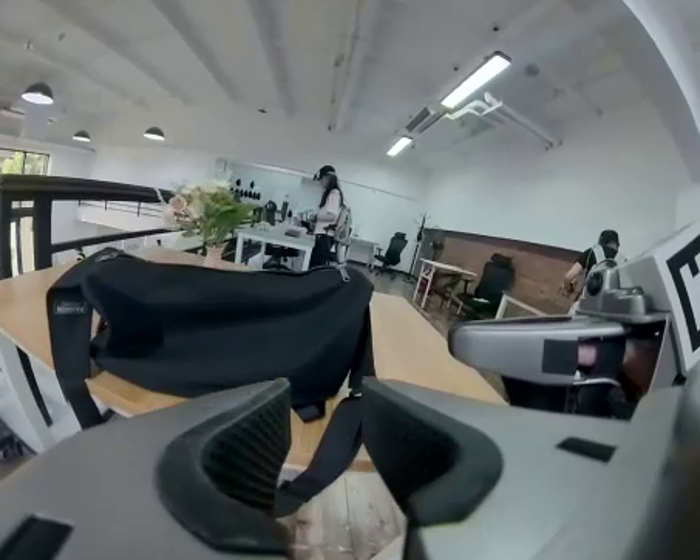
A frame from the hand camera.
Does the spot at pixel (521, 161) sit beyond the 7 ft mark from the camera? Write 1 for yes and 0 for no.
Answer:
1
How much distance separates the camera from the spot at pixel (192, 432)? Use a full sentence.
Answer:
The range from the camera to the spot at pixel (192, 432) is 0.2 ft.
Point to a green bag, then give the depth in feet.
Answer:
I'd need a view that shows the green bag, and this one doesn't.
